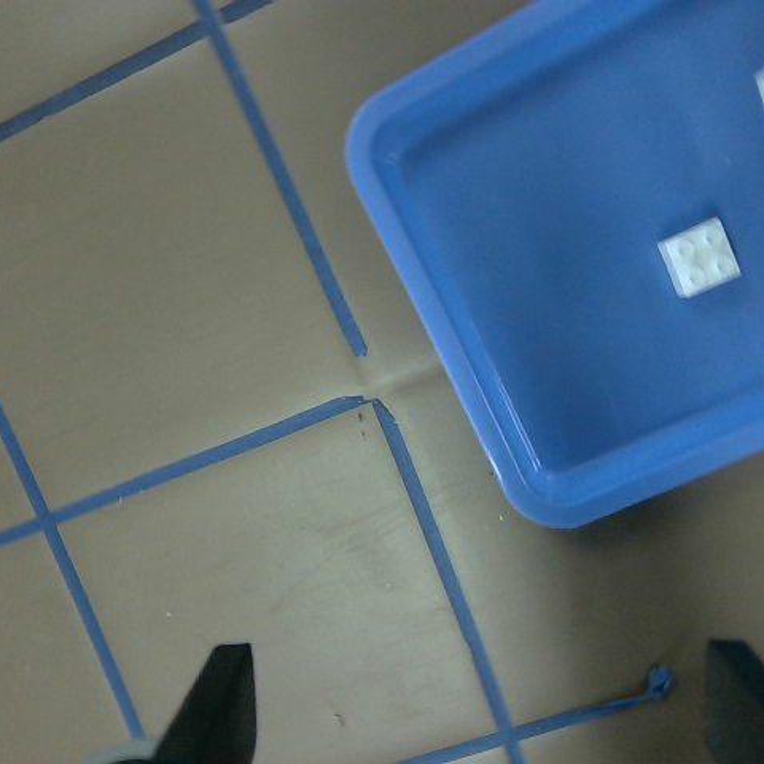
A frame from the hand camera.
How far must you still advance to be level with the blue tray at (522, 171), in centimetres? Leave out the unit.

30.2

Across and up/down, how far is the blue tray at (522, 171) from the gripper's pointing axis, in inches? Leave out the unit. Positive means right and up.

[+1.8, +6.1]

